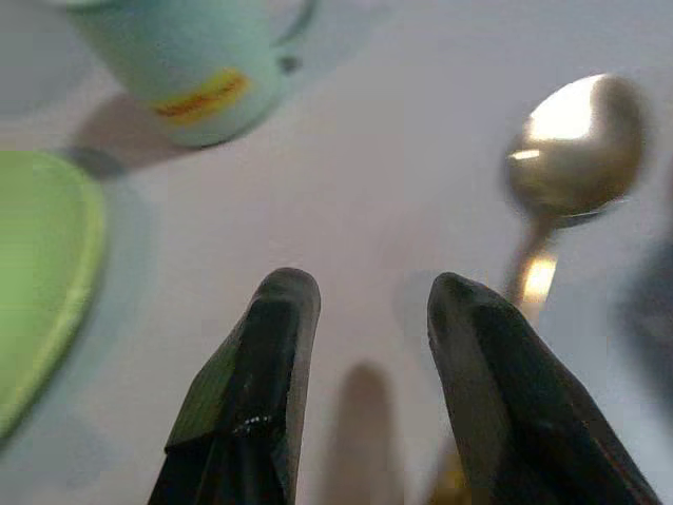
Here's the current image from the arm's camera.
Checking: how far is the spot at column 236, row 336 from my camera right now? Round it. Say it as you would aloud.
Seven centimetres

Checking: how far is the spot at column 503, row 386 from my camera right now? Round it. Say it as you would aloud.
Six centimetres

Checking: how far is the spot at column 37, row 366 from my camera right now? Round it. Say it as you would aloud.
Fourteen centimetres

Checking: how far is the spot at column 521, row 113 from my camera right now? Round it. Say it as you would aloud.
Fifteen centimetres

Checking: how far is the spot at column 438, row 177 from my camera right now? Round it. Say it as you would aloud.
Fifteen centimetres

